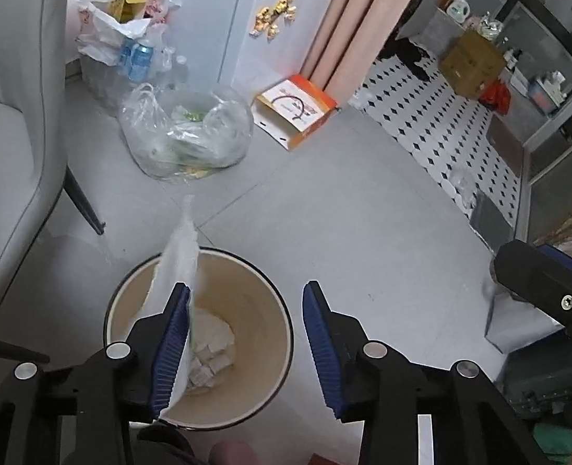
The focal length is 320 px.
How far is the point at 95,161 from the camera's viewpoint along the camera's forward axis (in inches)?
33.13

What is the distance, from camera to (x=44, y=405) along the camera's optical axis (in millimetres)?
53

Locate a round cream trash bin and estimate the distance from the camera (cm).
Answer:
(276, 319), 44.1 cm

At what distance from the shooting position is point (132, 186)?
85.5cm

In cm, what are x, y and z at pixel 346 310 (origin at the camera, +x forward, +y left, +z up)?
(93.1, -18.3, -23.3)

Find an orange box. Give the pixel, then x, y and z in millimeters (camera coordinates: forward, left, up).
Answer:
[295, 110], at (1059, -38, 420)

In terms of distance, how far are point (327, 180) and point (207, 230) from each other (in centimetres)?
46.6

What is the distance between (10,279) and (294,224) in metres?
0.788

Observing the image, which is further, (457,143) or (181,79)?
(457,143)

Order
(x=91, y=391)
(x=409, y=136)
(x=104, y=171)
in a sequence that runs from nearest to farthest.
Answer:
(x=91, y=391) < (x=104, y=171) < (x=409, y=136)

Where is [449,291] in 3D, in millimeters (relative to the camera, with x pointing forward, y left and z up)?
(1113, -635, -232)

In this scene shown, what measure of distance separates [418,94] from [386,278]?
4.131ft

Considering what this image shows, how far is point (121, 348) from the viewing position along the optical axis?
0.073m

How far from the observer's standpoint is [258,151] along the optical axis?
1.065 meters

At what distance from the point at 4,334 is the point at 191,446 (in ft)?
1.826

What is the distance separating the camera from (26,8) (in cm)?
17.9

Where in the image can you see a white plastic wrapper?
(179, 262)

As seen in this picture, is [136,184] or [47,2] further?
[136,184]

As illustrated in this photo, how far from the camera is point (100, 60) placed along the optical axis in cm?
71.4

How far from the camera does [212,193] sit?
93.7cm
